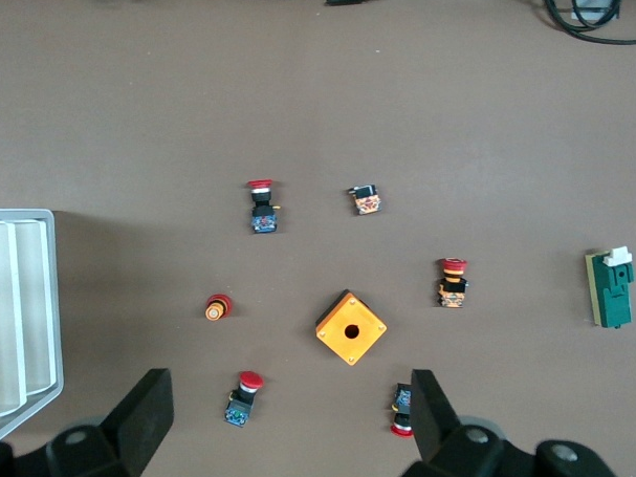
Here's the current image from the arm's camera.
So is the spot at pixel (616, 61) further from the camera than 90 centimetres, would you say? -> No.
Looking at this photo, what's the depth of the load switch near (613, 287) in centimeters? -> 62.8 centimetres.
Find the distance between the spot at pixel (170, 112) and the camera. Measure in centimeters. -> 61.9 centimetres.
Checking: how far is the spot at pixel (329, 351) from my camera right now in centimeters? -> 65.6 centimetres.
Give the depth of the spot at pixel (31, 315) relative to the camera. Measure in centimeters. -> 58.7 centimetres.
